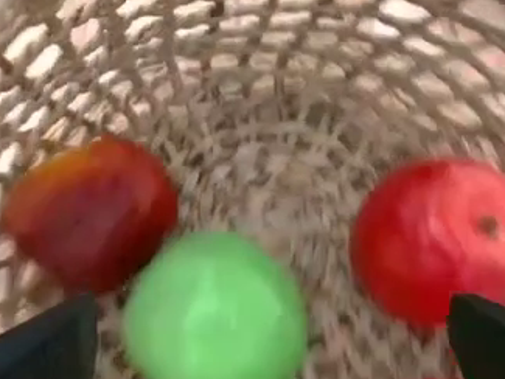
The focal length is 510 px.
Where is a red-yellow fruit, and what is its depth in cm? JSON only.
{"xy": [90, 212], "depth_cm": 23.9}
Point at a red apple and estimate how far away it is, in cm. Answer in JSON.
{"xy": [443, 238], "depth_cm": 20.9}
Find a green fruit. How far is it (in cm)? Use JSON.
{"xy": [215, 323], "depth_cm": 20.0}
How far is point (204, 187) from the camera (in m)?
0.298
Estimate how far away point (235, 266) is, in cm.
21.0
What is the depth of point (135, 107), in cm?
30.4
